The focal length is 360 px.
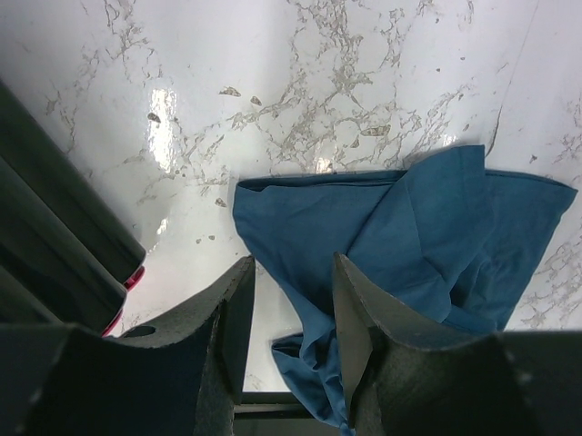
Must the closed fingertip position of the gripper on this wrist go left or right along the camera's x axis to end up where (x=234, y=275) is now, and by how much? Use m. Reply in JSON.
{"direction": "left", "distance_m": 0.019}

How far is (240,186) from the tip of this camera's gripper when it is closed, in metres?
0.16

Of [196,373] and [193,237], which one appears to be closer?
[196,373]

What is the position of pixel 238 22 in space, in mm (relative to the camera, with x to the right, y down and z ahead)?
(-42, -145, 261)

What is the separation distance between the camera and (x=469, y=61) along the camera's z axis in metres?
0.30

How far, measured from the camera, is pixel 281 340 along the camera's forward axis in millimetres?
374

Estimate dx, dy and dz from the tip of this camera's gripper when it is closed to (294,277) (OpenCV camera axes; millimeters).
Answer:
(0, 36, 184)

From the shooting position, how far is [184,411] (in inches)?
2.49

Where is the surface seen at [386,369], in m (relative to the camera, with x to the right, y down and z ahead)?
(0.016, 0.027, 0.063)

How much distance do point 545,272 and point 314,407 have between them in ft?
0.99

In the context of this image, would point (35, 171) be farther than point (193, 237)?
No

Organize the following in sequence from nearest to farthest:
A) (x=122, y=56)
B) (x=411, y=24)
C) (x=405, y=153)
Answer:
(x=122, y=56) → (x=411, y=24) → (x=405, y=153)

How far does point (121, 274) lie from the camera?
259 mm

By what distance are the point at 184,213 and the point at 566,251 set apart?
1.357ft

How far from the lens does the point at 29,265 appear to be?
0.601ft

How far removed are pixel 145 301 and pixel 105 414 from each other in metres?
0.32

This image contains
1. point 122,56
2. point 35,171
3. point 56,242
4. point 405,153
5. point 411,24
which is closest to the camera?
point 56,242

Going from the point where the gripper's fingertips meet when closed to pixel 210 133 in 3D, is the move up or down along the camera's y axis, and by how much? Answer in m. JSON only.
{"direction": "up", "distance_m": 0.087}

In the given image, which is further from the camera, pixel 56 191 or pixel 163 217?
pixel 163 217

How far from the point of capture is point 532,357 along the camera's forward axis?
32 millimetres

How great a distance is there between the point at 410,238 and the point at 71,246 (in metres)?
0.28

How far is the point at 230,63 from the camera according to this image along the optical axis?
0.27 meters

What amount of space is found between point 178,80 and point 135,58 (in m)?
0.03

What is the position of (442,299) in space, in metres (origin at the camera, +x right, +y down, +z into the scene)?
(0.134, 0.074, 0.325)

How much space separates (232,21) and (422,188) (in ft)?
0.70

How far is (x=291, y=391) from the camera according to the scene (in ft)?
1.24

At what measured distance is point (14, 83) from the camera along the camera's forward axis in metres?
0.25
